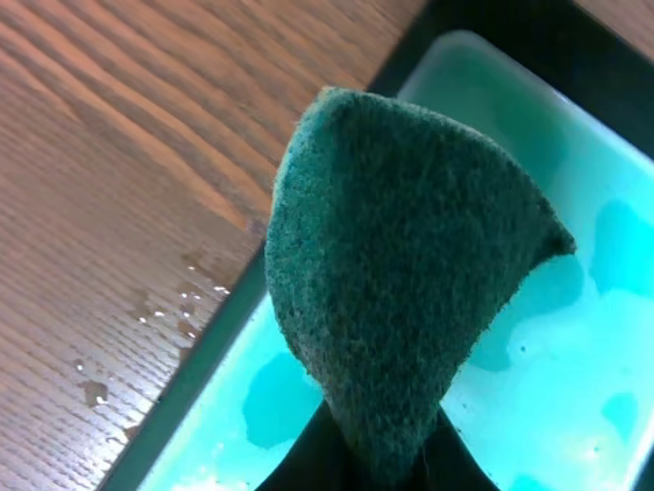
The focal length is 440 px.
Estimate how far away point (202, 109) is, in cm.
17.4
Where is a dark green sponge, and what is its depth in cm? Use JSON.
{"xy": [413, 231], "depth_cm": 7.2}
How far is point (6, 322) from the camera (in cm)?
15.8
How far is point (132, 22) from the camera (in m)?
0.172
